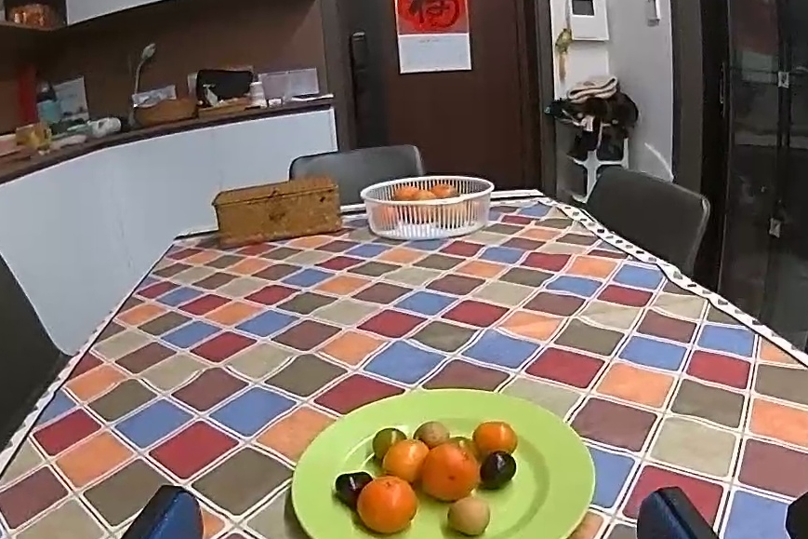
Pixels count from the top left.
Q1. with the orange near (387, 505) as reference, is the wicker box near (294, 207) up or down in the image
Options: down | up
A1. up

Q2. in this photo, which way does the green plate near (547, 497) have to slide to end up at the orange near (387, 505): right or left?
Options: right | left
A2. left

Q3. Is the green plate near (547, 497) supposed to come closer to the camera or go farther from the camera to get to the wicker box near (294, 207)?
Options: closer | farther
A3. farther

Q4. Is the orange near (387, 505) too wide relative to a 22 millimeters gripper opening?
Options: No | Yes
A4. Yes

